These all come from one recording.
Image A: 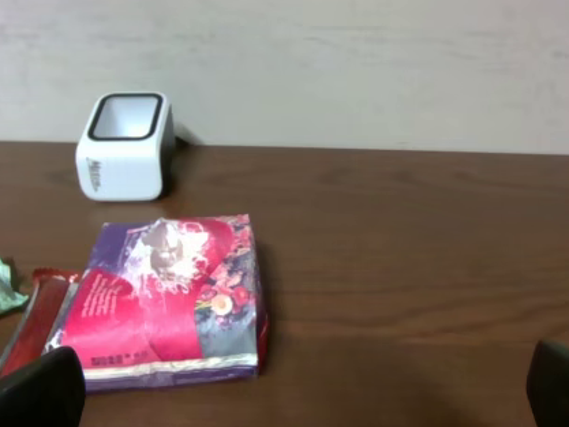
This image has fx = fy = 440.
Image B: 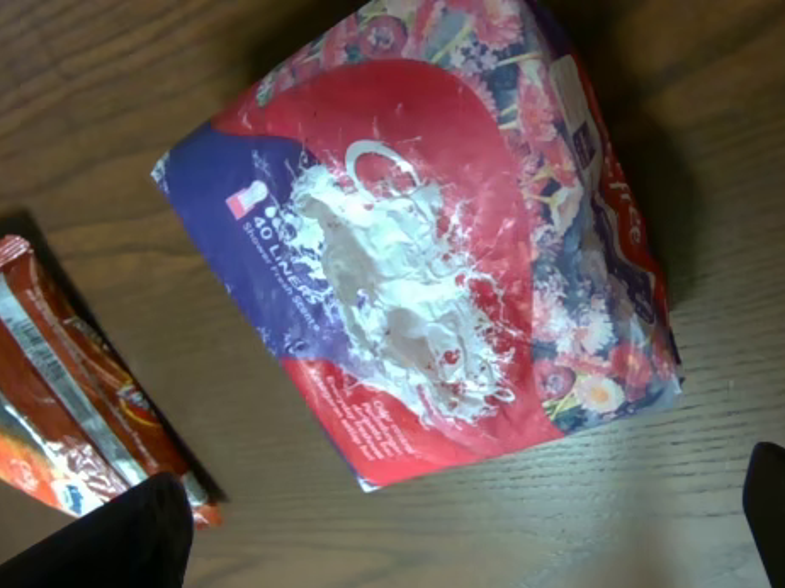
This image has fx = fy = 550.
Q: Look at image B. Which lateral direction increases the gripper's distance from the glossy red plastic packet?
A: right
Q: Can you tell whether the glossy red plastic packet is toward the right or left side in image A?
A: left
